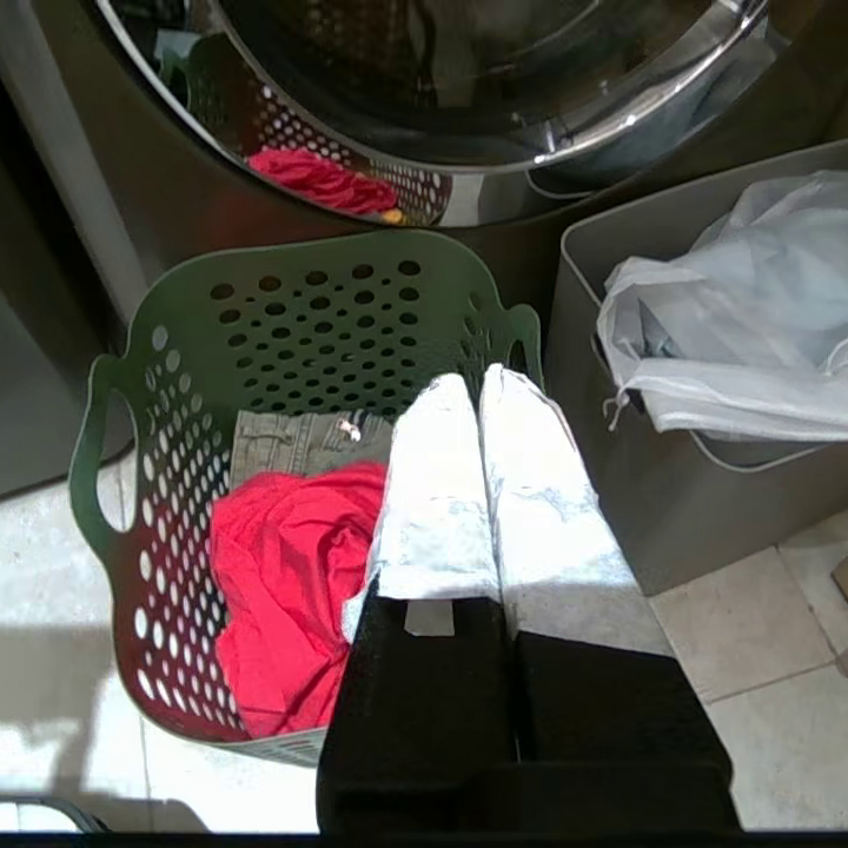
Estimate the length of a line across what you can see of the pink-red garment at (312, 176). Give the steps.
True span ≈ 11.6 cm
Opposite edges: (257, 153), (391, 209)
Apparent span = √((391 − 257)² + (209 − 153)²) = 145 px
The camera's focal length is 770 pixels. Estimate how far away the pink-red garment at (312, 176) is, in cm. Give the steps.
Depth = focal length × true span ÷ apparent span = 770 × 11.6 ÷ 145 = 61.6 cm
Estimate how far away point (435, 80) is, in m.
0.56
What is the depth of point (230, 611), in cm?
65.3
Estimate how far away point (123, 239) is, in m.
0.61
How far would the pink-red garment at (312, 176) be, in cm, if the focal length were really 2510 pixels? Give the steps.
Depth = focal length × true span ÷ apparent span = 2510 × 11.6 ÷ 145 = 200.8 cm
